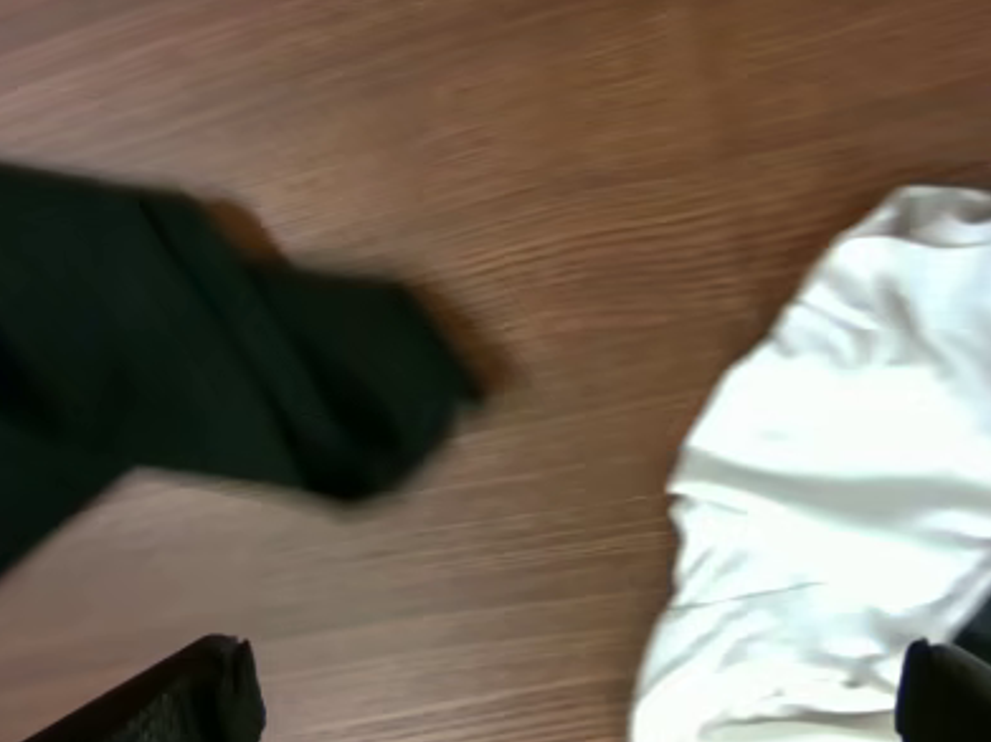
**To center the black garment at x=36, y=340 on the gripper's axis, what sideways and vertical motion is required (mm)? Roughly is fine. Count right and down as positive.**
-203, 43

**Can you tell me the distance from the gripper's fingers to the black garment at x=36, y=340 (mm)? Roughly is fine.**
295

